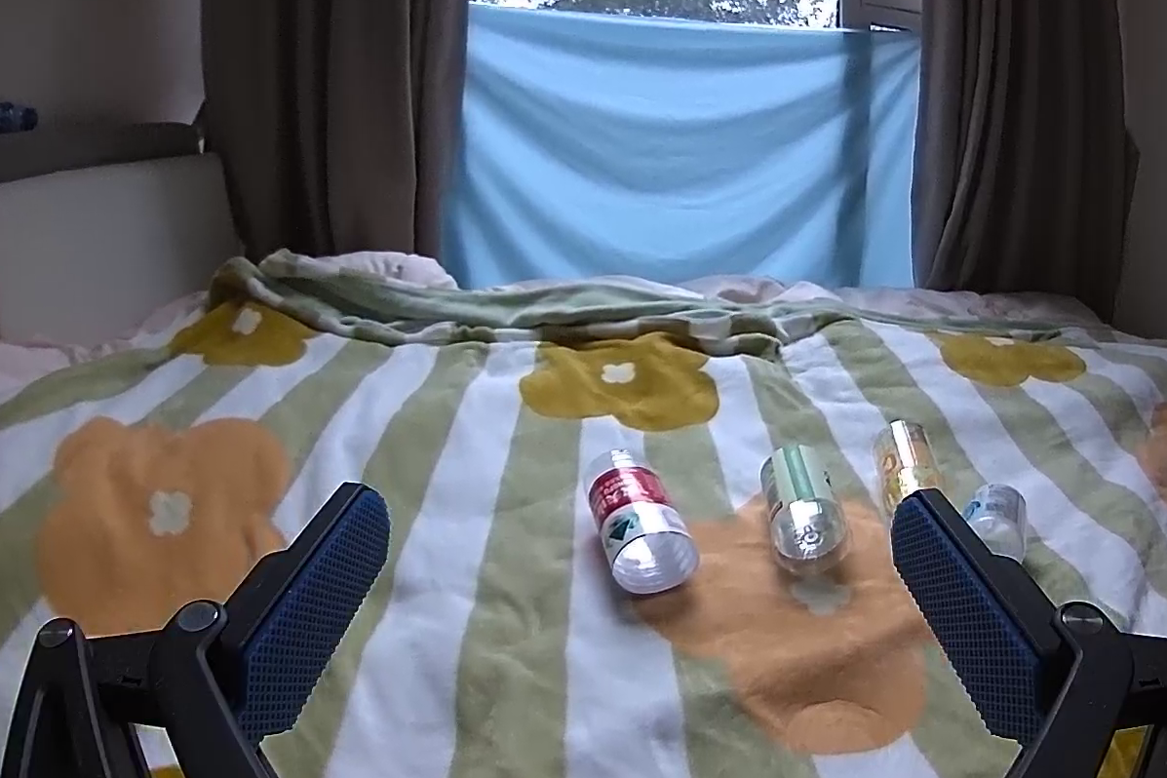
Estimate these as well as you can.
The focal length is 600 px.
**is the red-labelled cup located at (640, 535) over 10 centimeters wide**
no

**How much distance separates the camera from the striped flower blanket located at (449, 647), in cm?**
about 33.4 centimeters

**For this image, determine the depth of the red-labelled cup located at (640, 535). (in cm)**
about 39.8 centimeters

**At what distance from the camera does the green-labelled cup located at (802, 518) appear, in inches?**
about 16.7 inches

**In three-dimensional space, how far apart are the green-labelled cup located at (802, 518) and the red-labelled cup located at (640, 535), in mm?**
about 125 millimeters

